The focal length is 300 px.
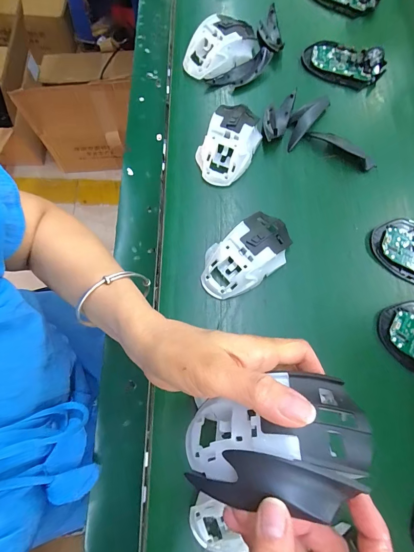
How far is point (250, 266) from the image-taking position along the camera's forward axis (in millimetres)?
319

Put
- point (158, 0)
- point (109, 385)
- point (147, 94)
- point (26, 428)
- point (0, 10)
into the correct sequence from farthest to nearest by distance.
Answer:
1. point (0, 10)
2. point (158, 0)
3. point (147, 94)
4. point (109, 385)
5. point (26, 428)

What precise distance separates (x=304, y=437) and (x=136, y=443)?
19.2cm

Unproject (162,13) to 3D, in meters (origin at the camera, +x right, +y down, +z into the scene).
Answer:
(-0.067, -0.392, 0.448)

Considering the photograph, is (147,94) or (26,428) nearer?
(26,428)

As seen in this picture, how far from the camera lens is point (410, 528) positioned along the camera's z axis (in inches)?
11.20

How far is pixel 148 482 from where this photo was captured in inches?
11.48

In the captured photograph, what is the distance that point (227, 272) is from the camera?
13.20 inches

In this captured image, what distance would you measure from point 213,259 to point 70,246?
0.465ft

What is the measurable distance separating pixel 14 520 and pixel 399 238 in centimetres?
44.6

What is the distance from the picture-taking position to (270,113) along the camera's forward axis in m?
0.406

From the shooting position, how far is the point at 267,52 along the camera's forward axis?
0.408 metres

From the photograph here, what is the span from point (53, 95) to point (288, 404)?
0.993 m

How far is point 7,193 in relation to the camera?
0.798 ft

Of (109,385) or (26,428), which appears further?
(109,385)

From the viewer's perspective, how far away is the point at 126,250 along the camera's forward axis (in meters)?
0.347

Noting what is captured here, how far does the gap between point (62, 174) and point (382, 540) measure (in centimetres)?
130.1

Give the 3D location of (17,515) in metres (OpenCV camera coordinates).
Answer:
(-0.129, 0.163, 0.204)

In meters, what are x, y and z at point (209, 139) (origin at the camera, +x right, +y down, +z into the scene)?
(0.003, -0.166, 0.363)

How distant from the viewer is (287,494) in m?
0.158

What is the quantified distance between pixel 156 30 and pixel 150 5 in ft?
0.205

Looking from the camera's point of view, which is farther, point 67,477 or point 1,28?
point 1,28

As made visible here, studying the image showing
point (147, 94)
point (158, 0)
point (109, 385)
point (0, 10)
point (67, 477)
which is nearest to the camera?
point (67, 477)
